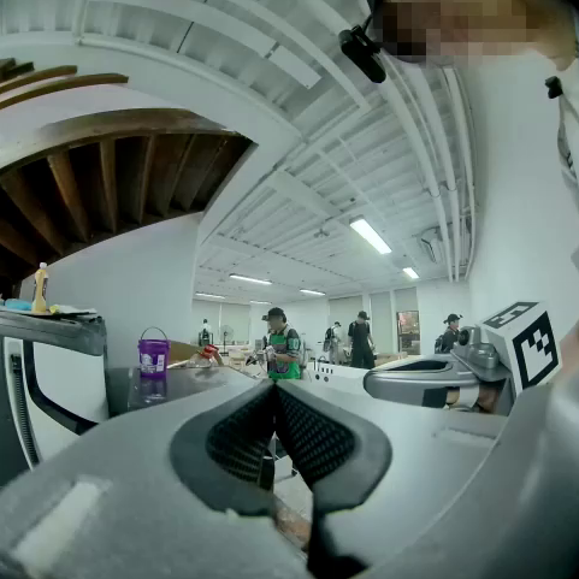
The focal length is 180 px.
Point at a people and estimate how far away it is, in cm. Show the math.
Position in the image: (284, 344)
Edges: (269, 343), (300, 343)
Size in pixels = 300 - 269 = 31 px
Real size ≈ 35.3 cm
Distance = focal length * real size / size in pixels = 180 * 35.3 / 31 = 205.0 cm
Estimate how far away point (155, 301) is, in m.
1.76
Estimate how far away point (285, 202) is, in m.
2.12
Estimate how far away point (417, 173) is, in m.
1.35
